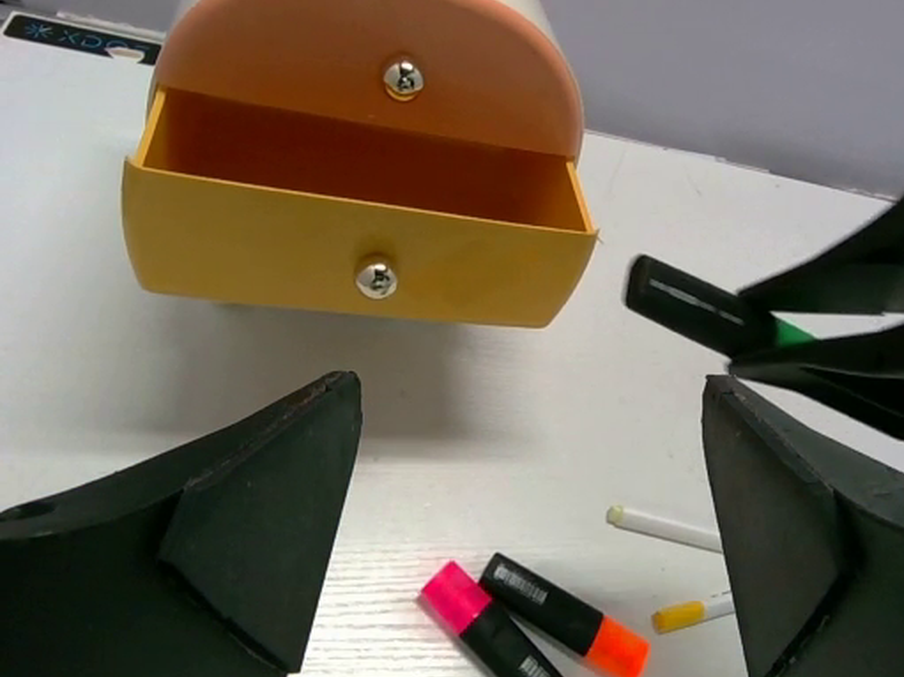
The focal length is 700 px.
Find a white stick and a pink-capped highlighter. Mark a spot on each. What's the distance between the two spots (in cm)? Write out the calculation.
White stick: pixel (623, 517), depth ≈ 45.8 cm
Pink-capped highlighter: pixel (457, 600), depth ≈ 37.9 cm
Gap in the image plane ≈ 10.2 cm
Depth gap = 45.8 − 37.9 = 7.9 cm
Total distance = √(gap in the image plane² + depth gap²) = √(10.2² + 7.9²) = 12.9 cm
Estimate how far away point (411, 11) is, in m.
0.320
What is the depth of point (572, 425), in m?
0.501
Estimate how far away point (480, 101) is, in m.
0.361
